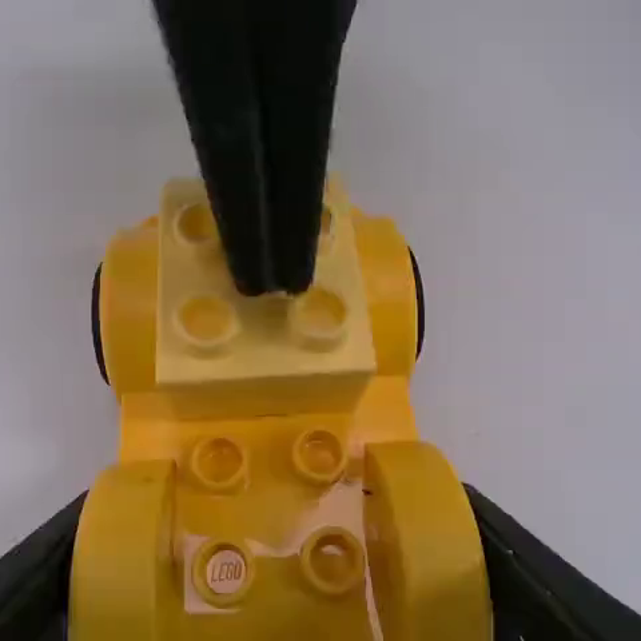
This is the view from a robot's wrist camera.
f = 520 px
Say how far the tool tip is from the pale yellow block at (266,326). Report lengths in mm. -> 39 millimetres.
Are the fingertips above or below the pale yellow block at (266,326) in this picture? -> Below.
